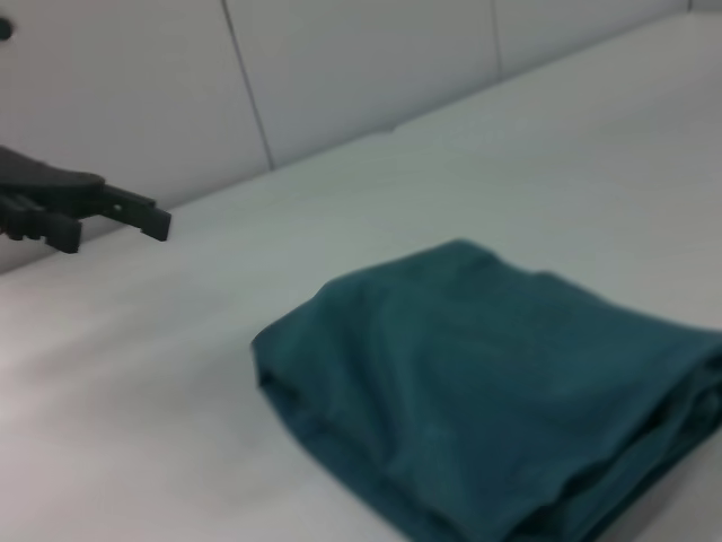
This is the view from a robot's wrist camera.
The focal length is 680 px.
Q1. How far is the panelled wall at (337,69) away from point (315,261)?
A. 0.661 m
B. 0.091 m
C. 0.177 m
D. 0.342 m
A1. D.

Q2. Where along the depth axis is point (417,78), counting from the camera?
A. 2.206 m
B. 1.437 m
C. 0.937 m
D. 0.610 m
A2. C.

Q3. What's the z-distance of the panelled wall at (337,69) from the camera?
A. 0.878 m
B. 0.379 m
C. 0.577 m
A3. A.

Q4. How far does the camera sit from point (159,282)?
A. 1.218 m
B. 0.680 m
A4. B.

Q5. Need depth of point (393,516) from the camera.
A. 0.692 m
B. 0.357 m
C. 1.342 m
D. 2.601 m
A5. B.

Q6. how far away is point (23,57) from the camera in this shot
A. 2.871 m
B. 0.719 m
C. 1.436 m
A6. B.

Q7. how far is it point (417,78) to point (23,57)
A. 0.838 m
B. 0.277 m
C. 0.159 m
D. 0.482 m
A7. D.

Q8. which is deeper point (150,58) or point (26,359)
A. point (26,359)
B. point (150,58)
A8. B.

